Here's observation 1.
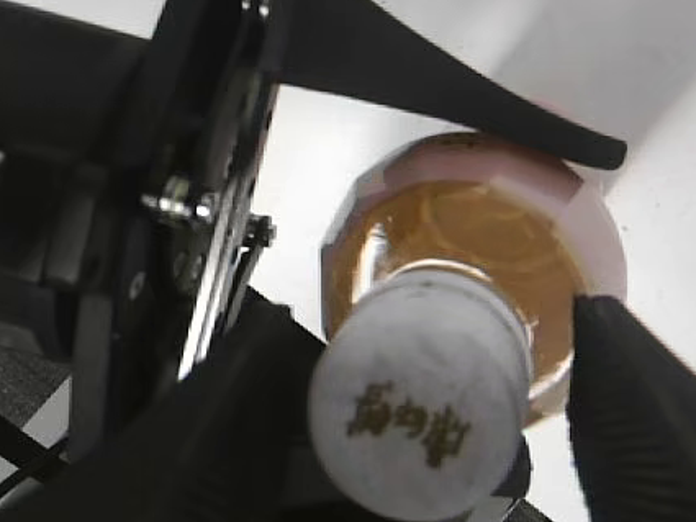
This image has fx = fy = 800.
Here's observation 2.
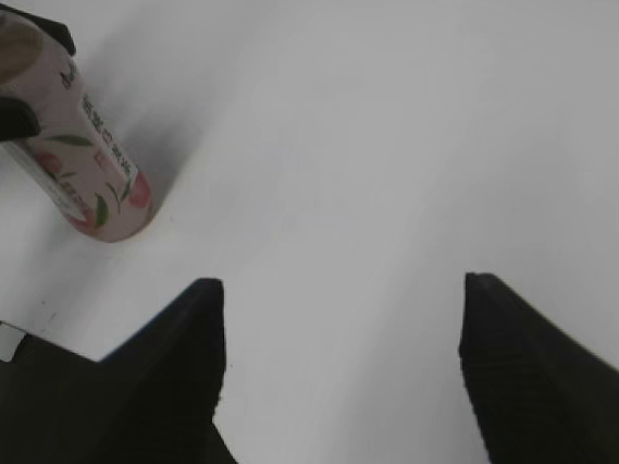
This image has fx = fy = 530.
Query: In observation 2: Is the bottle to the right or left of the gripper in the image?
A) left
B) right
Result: A
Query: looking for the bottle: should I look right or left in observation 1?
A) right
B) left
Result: A
